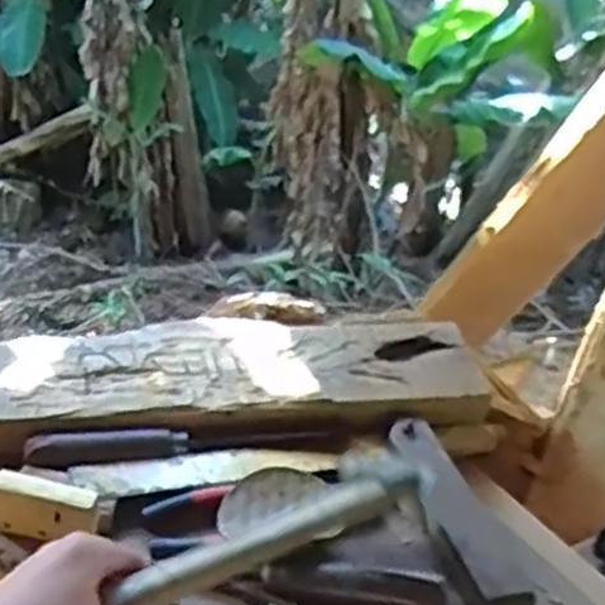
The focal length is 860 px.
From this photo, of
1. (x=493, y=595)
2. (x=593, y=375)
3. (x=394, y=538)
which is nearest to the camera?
(x=493, y=595)

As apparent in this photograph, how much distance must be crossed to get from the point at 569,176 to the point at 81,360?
0.54m

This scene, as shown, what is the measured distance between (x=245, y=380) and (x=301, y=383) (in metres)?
0.05

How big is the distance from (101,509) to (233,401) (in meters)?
0.15

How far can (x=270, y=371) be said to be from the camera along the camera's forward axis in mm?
749

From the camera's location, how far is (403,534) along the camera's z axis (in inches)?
25.86

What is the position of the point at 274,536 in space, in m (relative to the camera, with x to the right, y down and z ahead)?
(-0.018, 0.152, 0.548)

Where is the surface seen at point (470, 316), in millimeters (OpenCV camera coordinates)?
(207, 21, 1112)

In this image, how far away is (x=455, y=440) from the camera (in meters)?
0.76

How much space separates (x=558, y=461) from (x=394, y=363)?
0.29 m

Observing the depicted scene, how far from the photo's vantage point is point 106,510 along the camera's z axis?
62.5 centimetres

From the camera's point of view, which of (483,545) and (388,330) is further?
(388,330)

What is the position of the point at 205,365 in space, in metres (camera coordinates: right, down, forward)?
(-0.086, 0.057, 0.748)

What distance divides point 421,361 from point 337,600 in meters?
0.26

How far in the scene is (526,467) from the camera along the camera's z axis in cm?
100.0

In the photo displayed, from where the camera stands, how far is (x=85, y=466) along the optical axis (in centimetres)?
65.5

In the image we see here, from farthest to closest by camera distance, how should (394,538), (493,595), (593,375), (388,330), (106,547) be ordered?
(593,375)
(388,330)
(394,538)
(493,595)
(106,547)

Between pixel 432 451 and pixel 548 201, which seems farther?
pixel 548 201

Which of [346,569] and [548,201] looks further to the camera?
[548,201]

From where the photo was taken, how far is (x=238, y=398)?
0.71 meters

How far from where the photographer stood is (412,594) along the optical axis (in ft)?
1.96

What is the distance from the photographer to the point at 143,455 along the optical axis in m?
0.68

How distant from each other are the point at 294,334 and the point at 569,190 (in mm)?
368
